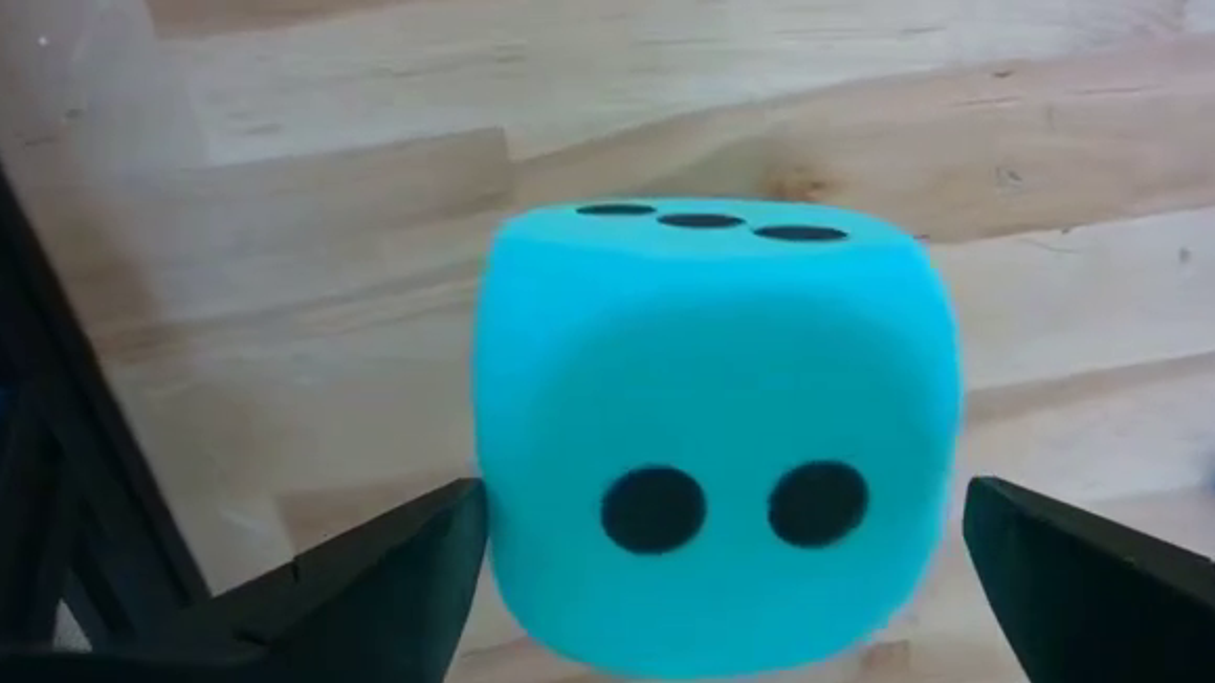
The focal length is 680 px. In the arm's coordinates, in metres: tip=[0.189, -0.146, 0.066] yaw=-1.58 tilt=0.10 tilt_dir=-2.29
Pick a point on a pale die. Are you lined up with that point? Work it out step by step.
Pale die: at (715, 422)
Where the gripper would land: (730, 501)
Error right in the picture ≈ -0.004 m
Error up in the picture ≈ 0.019 m
Picture right, in the arm's axes = (cos(yaw), sin(yaw)) = (cos(-1.58), sin(-1.58)) = (-0.009, -1.000)
Picture up, in the arm's axes = (-sin(yaw), cos(yaw)) = (1.000, -0.009)
Move = error right × picture right + error up × picture up = -0.004 × (-0.009, -1.000) + 0.019 × (1.000, -0.009) = (0.019, 0.004) m
Goal = tip + move = (0.189, -0.146) + (0.019, 0.004) = (0.208, -0.142) m
Distance to move = √(0.019² + 0.004²) = 0.019 m
Lined up (within 0.02 m)? 0.019 < 0.02, so yes
